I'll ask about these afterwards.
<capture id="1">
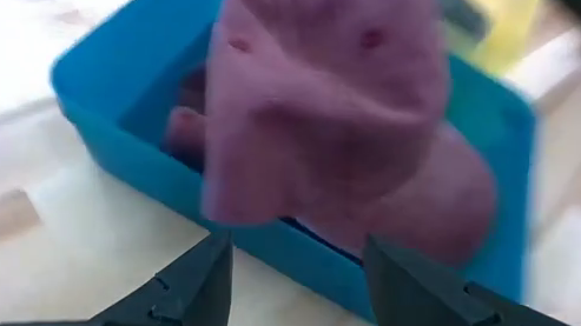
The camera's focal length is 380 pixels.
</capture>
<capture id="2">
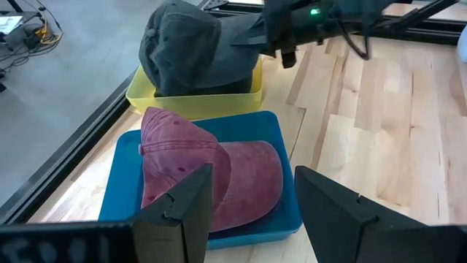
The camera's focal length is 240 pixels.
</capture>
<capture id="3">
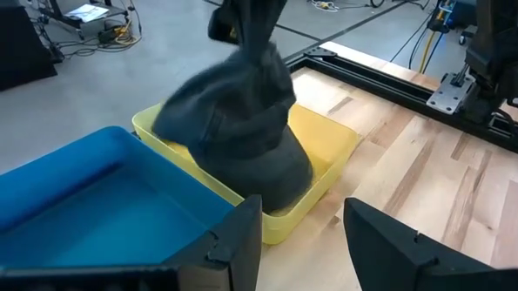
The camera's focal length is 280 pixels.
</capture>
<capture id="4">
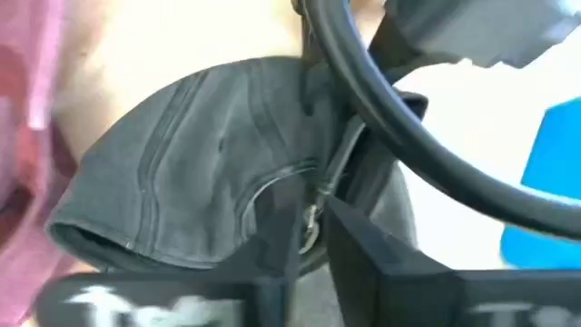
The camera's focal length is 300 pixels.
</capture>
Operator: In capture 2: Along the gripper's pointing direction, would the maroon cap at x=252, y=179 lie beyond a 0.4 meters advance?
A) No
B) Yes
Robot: A) No
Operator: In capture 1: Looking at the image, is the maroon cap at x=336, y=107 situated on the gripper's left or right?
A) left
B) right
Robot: B) right
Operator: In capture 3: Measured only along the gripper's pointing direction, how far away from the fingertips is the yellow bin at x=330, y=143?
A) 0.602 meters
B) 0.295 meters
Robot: B) 0.295 meters
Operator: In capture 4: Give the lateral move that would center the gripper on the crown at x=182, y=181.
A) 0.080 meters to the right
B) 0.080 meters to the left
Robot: B) 0.080 meters to the left
